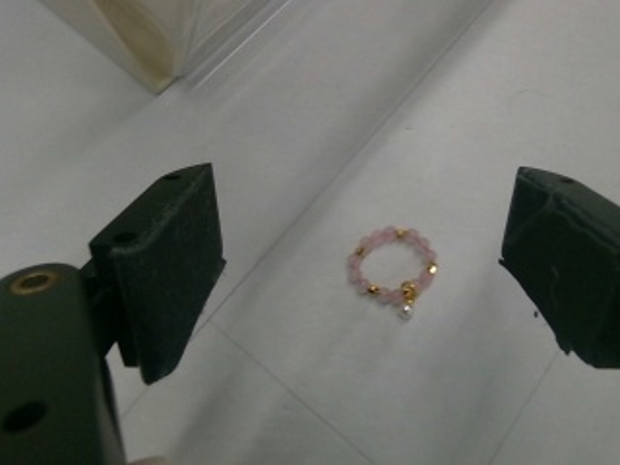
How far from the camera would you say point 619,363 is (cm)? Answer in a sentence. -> The depth of point 619,363 is 7.7 centimeters.
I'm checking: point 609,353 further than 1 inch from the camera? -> yes
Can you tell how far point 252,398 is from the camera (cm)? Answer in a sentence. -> The z-distance from the camera to point 252,398 is 12.6 centimeters.
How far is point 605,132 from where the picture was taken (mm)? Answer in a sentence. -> The estimated depth of point 605,132 from the camera is 148 millimeters.
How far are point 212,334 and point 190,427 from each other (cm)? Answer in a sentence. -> Taking depth into account, point 212,334 and point 190,427 are 2.7 centimeters apart.
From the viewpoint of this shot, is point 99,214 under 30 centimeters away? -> yes
